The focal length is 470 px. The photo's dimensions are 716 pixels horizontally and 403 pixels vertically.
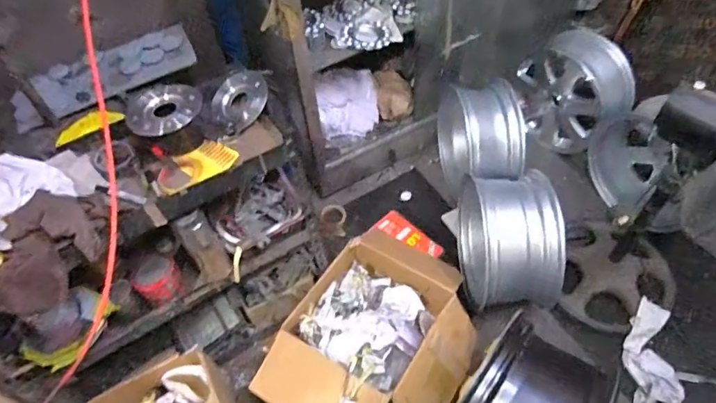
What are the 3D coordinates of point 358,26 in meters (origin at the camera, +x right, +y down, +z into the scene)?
(0.001, -0.575, 1.542)

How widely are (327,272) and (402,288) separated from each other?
236mm

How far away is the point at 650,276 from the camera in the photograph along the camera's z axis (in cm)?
148.6

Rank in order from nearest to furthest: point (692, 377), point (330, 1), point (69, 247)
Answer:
point (69, 247)
point (692, 377)
point (330, 1)

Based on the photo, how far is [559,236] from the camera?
1247 mm

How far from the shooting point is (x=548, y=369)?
0.96m

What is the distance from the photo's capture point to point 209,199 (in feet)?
3.26

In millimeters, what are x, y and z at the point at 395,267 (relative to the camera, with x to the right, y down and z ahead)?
(119, 206, 1472)

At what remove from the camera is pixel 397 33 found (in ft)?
5.01

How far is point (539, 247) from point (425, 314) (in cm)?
39.6

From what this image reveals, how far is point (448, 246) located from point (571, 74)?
0.77m

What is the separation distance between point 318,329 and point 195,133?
2.091 feet

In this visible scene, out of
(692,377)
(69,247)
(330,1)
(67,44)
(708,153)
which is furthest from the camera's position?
(330,1)

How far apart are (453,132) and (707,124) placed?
2.968 ft

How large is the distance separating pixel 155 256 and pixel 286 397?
1.656ft

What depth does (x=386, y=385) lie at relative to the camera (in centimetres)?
124.3

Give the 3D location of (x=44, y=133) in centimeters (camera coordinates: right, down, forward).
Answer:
(-89.9, -19.6, 134.4)

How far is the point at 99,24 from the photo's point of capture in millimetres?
1367

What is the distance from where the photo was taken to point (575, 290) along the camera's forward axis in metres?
1.55

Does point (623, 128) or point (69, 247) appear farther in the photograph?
point (623, 128)

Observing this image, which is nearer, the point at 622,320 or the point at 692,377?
the point at 692,377

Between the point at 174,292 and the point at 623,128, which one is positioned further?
the point at 623,128

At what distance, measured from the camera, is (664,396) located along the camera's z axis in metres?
1.26
